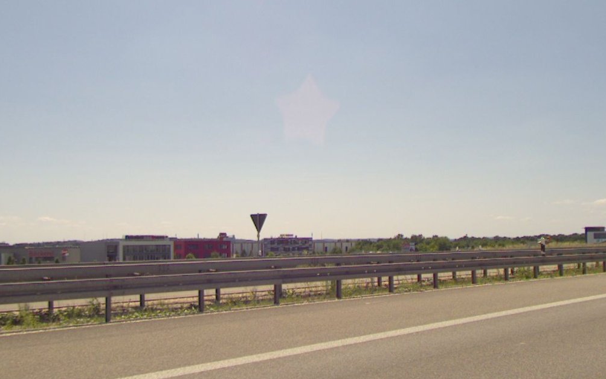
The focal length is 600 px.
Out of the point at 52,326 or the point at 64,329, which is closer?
the point at 64,329

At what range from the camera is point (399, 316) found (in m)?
10.4

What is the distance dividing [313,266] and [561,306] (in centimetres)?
650

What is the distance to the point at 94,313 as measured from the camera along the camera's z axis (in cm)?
1143

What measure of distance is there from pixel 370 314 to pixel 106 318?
4.74 metres

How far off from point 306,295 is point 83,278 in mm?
5492

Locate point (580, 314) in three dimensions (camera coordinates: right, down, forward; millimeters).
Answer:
(4877, 2141, 10860)

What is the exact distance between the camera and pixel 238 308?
37.5 ft

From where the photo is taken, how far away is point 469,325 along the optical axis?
9.58 metres

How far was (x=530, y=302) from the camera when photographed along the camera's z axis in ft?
41.6

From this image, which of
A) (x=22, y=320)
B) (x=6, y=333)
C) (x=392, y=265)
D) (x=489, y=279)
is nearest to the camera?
(x=6, y=333)

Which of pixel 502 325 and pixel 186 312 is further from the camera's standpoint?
pixel 186 312

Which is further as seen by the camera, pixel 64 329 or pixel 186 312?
pixel 186 312

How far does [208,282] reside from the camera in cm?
1148

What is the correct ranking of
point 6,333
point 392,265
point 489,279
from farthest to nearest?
point 489,279, point 392,265, point 6,333

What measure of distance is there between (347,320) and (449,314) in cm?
202

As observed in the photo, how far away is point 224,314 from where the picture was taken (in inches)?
413

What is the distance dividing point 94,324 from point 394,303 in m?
6.04

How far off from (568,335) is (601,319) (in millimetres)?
1818

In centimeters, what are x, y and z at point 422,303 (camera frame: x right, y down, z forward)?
(243, 225, 1237)

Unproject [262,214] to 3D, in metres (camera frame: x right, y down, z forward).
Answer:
(-2.28, 1.31, 32.90)

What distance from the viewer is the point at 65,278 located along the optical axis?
38.6 ft

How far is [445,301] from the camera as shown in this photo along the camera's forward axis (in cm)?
1282
